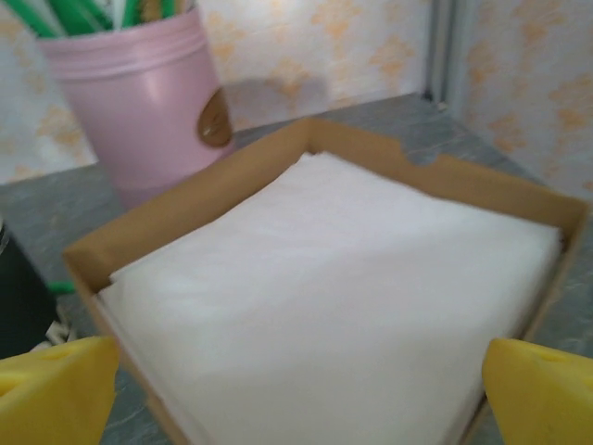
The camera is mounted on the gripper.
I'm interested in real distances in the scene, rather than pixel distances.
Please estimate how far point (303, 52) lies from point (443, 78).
approx. 0.190 metres
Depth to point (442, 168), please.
approx. 0.244 metres
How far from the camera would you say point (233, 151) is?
approx. 0.290 metres
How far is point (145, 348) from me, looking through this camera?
approx. 0.194 metres
